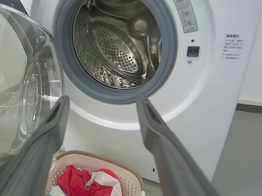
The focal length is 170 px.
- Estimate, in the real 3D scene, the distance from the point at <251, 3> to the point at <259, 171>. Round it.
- 64 cm
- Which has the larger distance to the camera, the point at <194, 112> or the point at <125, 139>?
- The point at <125, 139>
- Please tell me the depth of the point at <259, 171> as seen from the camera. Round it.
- 71 cm
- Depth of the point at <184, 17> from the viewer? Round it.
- 36 cm
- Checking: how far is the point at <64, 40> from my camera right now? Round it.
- 49 cm
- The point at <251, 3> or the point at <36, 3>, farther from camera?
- The point at <36, 3>
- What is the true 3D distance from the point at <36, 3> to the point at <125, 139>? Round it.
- 48 cm
